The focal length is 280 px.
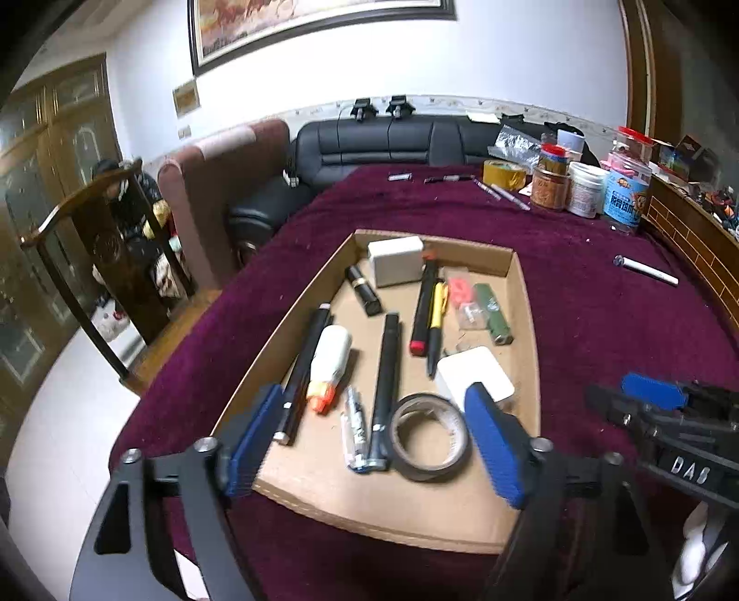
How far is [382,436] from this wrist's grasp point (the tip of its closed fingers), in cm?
6.7

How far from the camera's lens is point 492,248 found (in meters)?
0.299

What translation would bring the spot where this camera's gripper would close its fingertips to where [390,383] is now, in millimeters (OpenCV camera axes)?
(16, 19, 78)

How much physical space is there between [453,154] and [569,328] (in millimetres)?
1350

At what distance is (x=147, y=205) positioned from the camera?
60.9 cm

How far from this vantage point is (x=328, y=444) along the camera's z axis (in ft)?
0.614

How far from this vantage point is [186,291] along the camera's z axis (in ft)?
2.642

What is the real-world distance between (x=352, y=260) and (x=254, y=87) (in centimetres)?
196.4

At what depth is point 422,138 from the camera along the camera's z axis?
50.72 inches

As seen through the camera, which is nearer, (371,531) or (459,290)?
(371,531)

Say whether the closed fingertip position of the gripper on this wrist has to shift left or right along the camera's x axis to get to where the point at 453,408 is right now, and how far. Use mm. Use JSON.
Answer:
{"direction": "right", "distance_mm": 57}

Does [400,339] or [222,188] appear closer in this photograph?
[400,339]

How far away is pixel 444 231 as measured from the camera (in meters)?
0.410

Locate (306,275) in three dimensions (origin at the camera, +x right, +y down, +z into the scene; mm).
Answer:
(-79, -45, 344)

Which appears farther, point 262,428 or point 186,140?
point 186,140

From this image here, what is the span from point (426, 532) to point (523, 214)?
1.686 feet

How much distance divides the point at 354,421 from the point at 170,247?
33.90 inches

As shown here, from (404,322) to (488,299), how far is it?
90 millimetres

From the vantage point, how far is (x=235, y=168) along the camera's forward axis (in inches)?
46.95

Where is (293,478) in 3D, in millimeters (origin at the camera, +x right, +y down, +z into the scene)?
(-54, 115, 168)

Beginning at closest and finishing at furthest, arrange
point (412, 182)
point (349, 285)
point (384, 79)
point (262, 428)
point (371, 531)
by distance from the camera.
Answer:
point (262, 428)
point (371, 531)
point (349, 285)
point (412, 182)
point (384, 79)

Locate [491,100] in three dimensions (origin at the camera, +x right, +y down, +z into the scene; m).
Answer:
(0.709, -1.244, 1.209)

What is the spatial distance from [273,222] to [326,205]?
835 mm

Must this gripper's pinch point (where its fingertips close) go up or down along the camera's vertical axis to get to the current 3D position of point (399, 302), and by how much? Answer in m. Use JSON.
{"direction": "up", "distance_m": 0.046}

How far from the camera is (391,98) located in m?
1.335

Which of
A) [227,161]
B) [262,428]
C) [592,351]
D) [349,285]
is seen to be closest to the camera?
[262,428]

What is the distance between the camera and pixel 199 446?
68 millimetres
